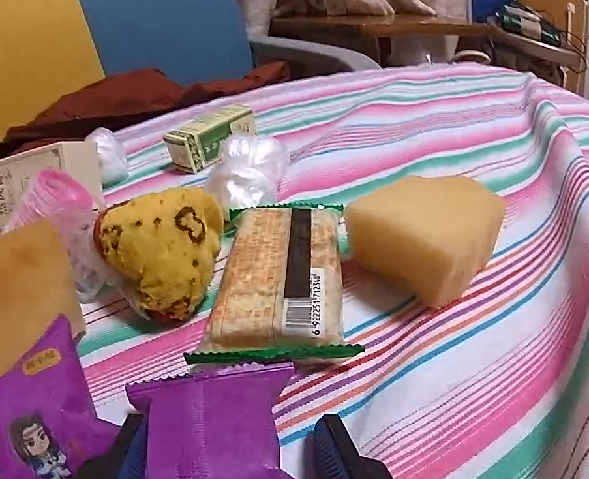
(1) am i right that the spot at (511, 220) is further from camera than the spot at (402, 455)
Solution: Yes
(2) What's the range from the camera to the spot at (109, 38)?
Solution: 809 millimeters
(3) distance from camera to the spot at (567, 355)?
Solution: 128 millimeters
